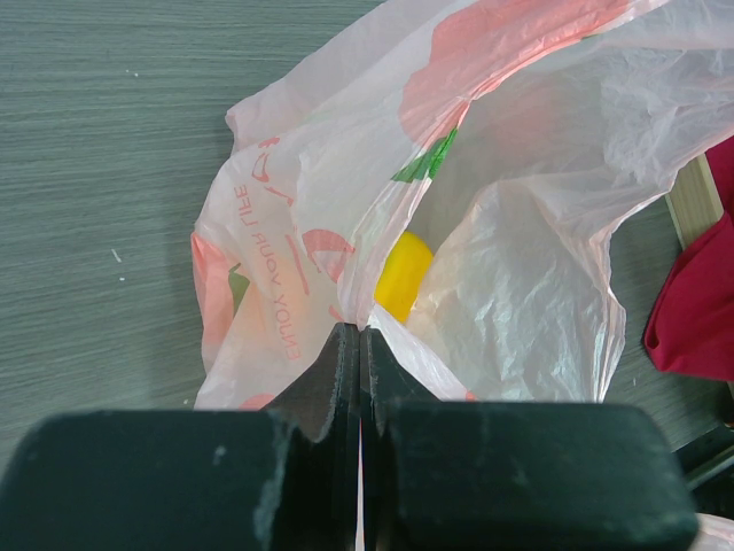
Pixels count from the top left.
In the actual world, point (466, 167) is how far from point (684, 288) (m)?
0.407 metres
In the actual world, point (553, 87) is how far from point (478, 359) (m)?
0.172 metres
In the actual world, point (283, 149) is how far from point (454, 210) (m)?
0.173 metres
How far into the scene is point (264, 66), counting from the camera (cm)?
39.3 centimetres
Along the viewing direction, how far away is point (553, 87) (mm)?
252 millimetres
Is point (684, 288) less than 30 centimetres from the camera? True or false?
false
